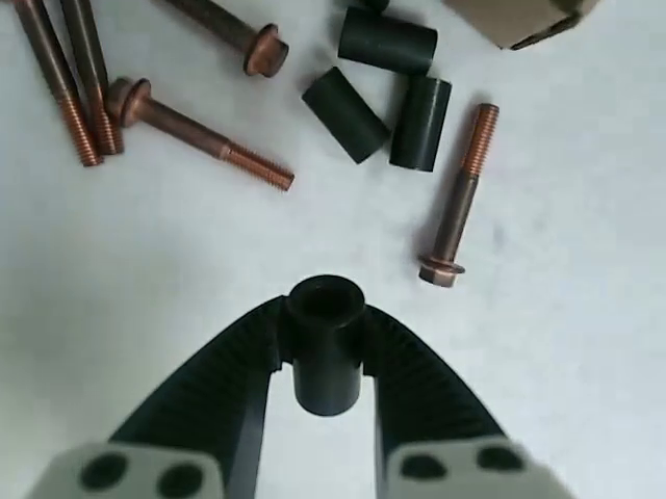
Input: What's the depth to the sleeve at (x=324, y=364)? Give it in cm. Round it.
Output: About 12 centimeters
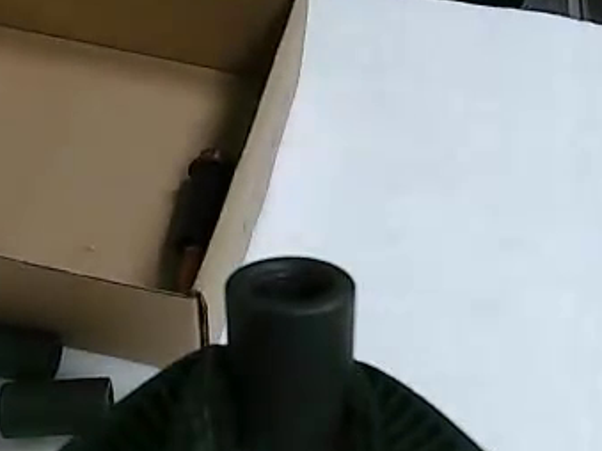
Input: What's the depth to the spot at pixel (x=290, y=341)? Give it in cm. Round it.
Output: About 12 centimeters
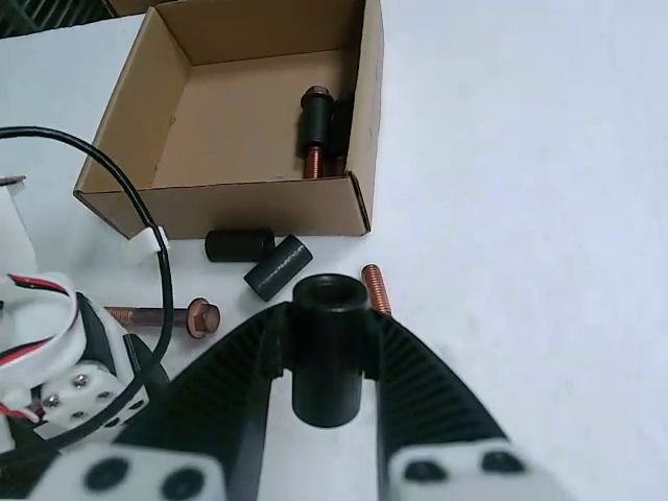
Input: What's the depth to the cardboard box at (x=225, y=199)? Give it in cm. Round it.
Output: About 24 centimeters
